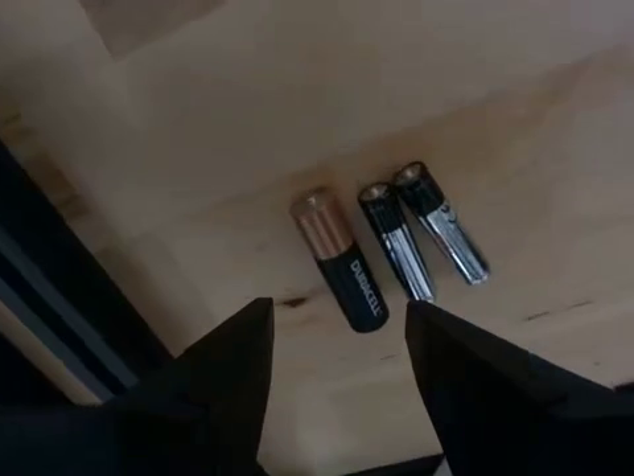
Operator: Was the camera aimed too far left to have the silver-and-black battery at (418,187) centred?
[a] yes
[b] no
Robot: [a] yes
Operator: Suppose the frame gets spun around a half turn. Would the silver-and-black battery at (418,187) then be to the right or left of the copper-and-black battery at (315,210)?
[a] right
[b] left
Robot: [b] left
